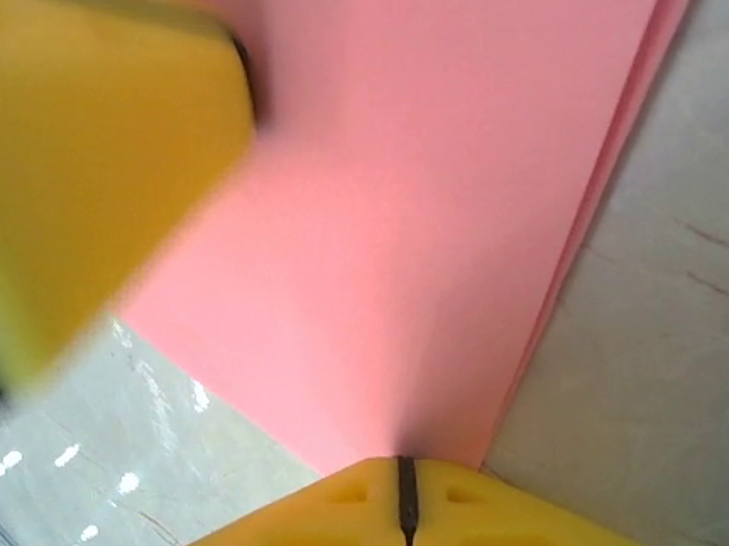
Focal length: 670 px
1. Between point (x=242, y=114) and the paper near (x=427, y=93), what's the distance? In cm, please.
2.3 cm
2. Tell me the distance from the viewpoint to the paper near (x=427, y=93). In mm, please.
67 mm
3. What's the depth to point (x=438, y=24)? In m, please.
0.063 m
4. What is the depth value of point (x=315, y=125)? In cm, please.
7.8 cm
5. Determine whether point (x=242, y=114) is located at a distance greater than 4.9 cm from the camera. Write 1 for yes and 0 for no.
1
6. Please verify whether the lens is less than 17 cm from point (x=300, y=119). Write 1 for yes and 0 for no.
1
